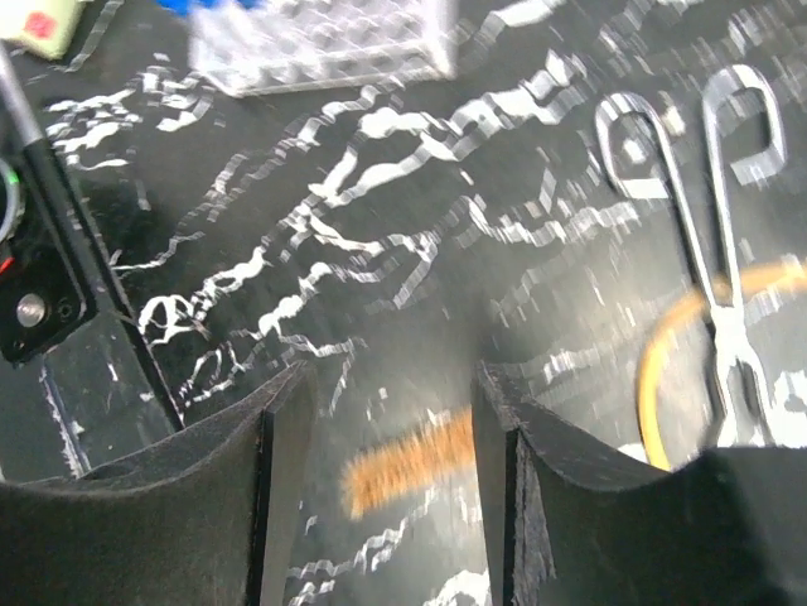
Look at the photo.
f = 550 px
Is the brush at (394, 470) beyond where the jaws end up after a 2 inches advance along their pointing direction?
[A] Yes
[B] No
B
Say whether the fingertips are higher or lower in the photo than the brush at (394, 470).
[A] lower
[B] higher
B
